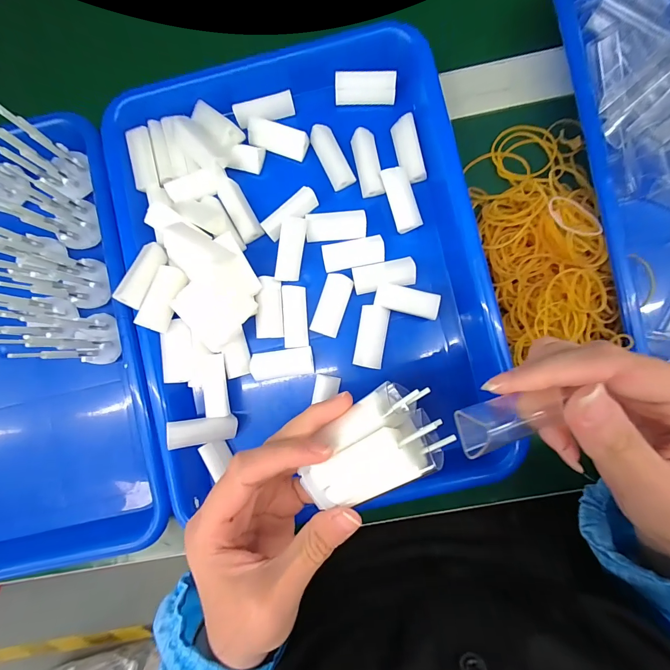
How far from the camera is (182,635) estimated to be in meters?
0.182

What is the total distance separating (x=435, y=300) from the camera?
0.806ft

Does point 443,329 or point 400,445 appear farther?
point 443,329

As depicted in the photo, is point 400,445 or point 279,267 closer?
point 400,445

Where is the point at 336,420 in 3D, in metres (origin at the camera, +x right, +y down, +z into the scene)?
(0.001, 0.043, 0.171)

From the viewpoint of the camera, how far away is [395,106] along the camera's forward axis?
0.267 m

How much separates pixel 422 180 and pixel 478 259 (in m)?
0.077

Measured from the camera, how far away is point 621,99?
241mm

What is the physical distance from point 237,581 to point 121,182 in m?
0.273

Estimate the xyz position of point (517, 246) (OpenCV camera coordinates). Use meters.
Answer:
(0.131, -0.063, 0.245)

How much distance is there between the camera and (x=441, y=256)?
0.260 metres

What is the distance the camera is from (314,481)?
16.4 cm

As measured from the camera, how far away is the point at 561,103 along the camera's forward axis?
26.2cm

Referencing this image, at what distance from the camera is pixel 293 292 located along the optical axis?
10.11 inches

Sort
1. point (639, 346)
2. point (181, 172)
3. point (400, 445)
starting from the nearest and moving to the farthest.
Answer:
point (400, 445) → point (639, 346) → point (181, 172)

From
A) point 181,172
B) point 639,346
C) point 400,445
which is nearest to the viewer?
point 400,445

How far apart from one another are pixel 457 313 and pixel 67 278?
0.971 feet

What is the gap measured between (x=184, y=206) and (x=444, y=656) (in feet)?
0.996

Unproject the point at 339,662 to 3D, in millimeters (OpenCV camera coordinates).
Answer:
(2, 155, 163)

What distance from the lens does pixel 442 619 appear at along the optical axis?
0.174m

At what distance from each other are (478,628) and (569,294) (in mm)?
200

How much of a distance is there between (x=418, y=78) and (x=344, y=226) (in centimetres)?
11.7

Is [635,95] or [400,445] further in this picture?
[635,95]
